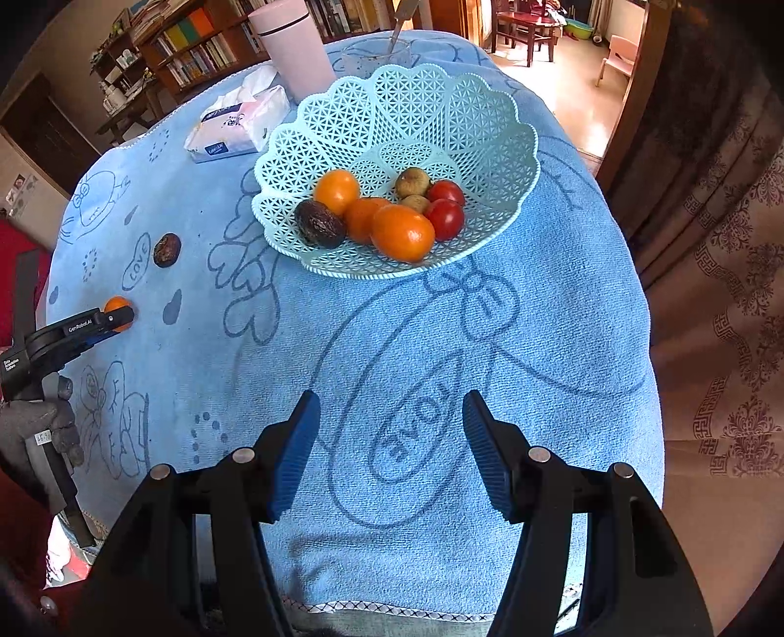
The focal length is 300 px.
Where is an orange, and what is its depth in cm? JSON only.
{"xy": [401, 233], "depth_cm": 17.0}
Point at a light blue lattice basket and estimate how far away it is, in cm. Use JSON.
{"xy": [458, 129], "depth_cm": 22.2}
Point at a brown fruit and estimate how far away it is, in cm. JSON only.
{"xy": [412, 182], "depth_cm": 20.7}
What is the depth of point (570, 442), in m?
0.14
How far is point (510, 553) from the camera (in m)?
0.13
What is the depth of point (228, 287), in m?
0.24
